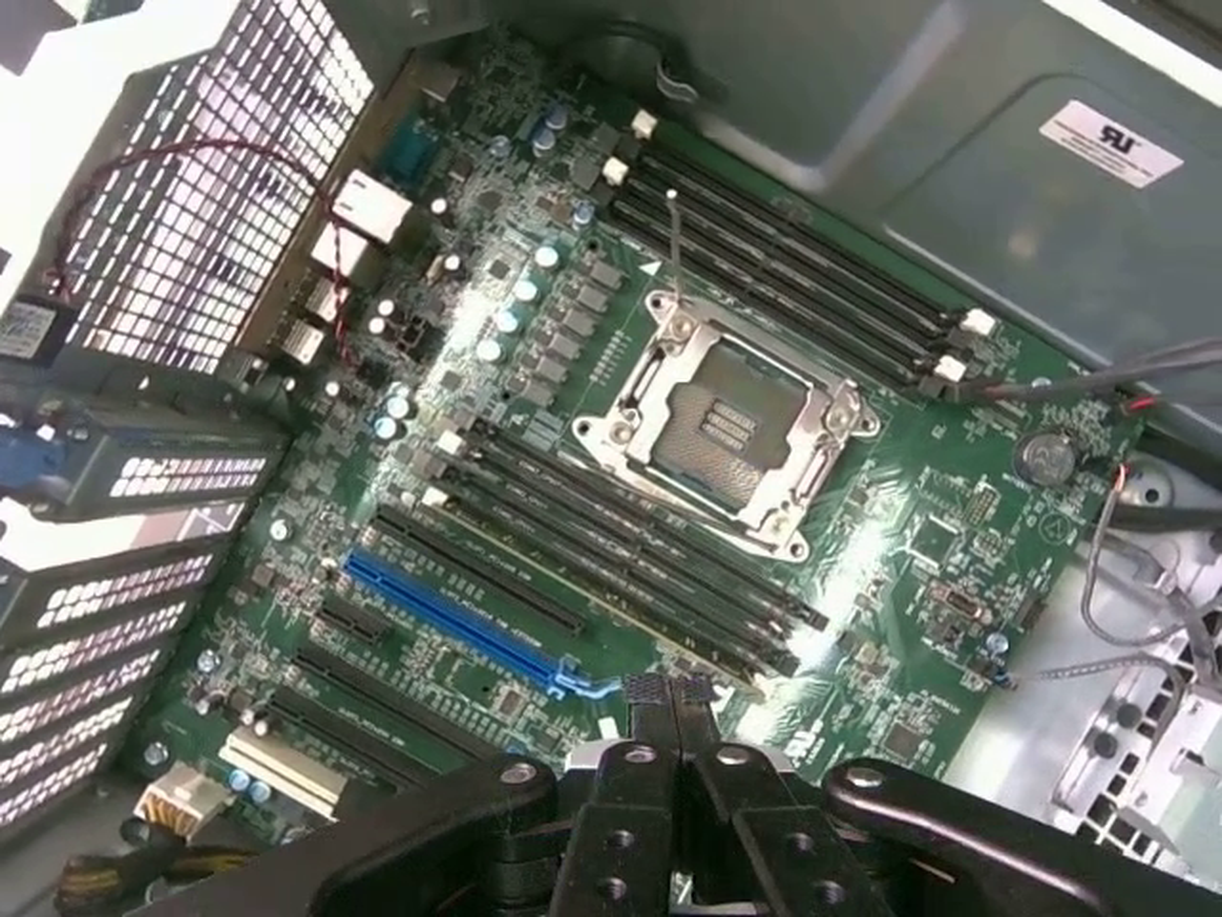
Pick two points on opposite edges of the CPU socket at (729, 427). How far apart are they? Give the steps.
Physical span ≈ 8.4 cm
Endpoints: (633, 373), (824, 481)
Span in pixels = √((824 - 633)² + (481 - 373)²) = 219 px
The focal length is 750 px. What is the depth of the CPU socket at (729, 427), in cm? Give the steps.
Depth = focal length · physical span / span in pixels = 750 · 8.4 / 219 = 28.8 cm
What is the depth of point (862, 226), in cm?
28.7
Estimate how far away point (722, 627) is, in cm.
28.7
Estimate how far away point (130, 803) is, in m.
0.28
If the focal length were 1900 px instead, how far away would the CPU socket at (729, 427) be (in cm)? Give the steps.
Depth = focal length · physical span / span in pixels = 1900 · 8.4 / 219 = 72.9 cm
